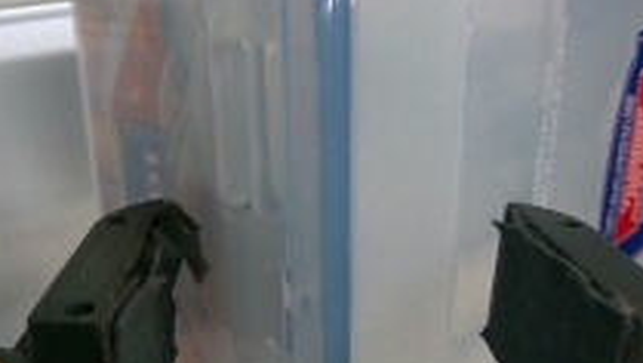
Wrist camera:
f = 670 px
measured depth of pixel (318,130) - 8.1 centimetres.
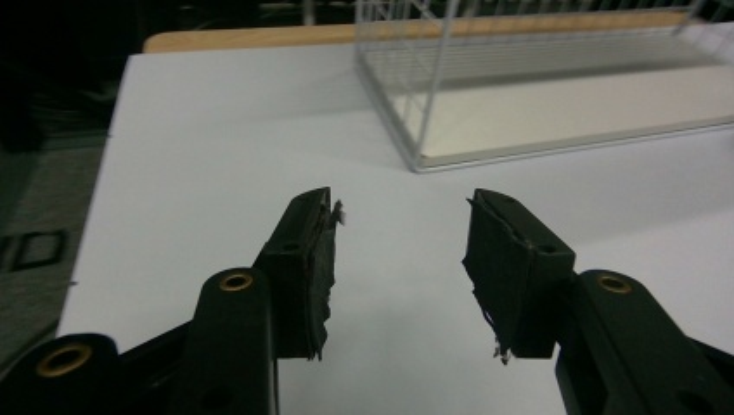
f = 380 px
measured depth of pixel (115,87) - 138.4 centimetres.
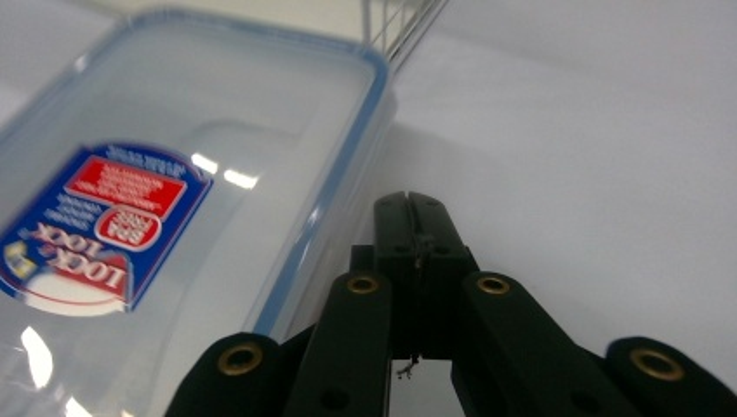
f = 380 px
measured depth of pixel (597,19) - 25.5 centimetres.
